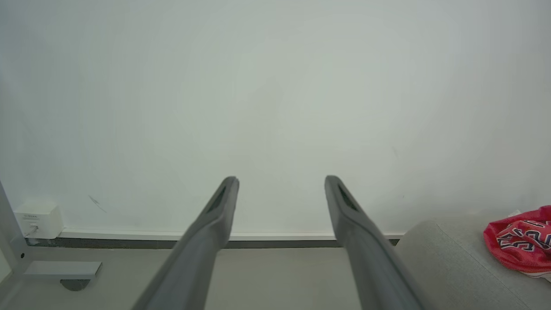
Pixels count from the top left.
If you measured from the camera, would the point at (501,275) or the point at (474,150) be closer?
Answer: point at (501,275)
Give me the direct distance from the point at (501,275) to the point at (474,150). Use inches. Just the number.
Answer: 21.6
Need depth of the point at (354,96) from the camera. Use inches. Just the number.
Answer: 24.2
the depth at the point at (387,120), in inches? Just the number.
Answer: 26.1
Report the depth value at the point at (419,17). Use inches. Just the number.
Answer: 21.9
